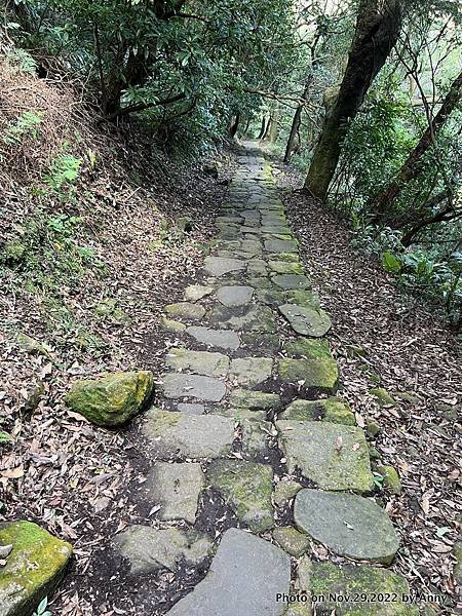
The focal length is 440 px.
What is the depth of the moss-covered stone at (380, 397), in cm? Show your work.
Edges: (374, 388), (391, 406)
Real size ≈ 15.9 cm
Size in pixels = √((391 − 374)² + (406 − 388)²) = 25 px
Depth = focal length × real size / size in pixels = 440 × 15.9 / 25 = 279.8 cm
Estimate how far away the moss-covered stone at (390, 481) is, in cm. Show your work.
Edges: (383, 464), (397, 494)
Real size ≈ 15.9 cm
Size in pixels = √((397 − 383)² + (494 − 464)²) = 33 px
Depth = focal length × real size / size in pixels = 440 × 15.9 / 33 = 212.0 cm
